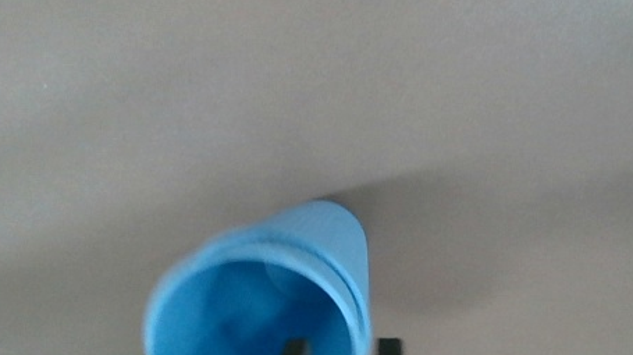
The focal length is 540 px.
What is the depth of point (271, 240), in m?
0.19
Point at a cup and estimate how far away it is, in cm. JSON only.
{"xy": [277, 280], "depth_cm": 28.5}
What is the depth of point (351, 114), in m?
0.30
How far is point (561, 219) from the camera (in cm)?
30.3
